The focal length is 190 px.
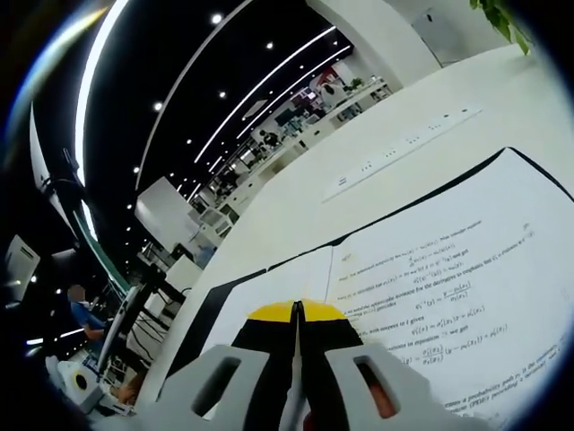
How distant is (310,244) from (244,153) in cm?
559.2

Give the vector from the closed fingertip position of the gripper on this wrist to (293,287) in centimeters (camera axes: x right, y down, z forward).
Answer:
(-0.4, -0.1, 3.9)

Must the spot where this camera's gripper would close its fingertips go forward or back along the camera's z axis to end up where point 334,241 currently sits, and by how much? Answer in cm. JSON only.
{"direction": "forward", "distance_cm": 6.2}

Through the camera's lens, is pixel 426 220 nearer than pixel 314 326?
No

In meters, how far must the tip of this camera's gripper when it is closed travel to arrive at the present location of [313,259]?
0.057

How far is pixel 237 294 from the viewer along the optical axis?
0.242 m

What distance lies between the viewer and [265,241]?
0.330 m

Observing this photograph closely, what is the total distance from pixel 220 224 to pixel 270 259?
10.042 ft

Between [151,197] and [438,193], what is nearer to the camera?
[438,193]

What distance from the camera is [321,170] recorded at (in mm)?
421

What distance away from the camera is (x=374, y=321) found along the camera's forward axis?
86 millimetres

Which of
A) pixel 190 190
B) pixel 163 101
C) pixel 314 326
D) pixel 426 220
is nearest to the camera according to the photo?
pixel 314 326

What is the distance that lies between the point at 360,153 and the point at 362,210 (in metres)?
0.181

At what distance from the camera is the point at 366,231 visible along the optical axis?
0.494 feet

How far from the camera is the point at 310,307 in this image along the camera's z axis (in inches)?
3.91

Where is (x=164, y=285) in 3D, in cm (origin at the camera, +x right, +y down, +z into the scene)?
(-38.9, 19.5, 45.0)

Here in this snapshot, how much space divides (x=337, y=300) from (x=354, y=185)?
173 mm

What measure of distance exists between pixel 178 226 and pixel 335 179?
14.585ft

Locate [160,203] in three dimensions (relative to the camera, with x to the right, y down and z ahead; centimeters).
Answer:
(-320.7, -40.5, 375.7)

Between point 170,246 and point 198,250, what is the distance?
84.0 cm

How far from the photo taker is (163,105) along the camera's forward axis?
198.6cm

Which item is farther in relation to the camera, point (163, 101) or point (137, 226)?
point (137, 226)

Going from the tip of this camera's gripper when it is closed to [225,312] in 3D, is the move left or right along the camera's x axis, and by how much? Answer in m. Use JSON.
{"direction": "left", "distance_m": 0.098}

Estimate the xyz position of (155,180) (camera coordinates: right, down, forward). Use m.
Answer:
(-3.689, -1.046, 4.006)

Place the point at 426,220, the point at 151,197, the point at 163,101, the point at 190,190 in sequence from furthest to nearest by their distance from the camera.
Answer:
1. the point at 190,190
2. the point at 151,197
3. the point at 163,101
4. the point at 426,220

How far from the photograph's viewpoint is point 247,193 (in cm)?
254.3

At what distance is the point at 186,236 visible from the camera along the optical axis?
152.24 inches
